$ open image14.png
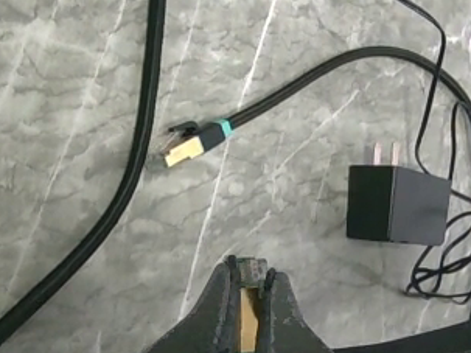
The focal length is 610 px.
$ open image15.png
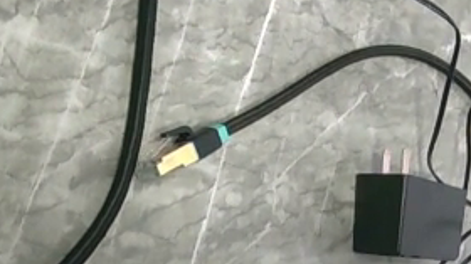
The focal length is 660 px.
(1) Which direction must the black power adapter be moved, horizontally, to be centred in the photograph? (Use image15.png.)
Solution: Left.
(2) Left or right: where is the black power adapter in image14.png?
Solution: Right.
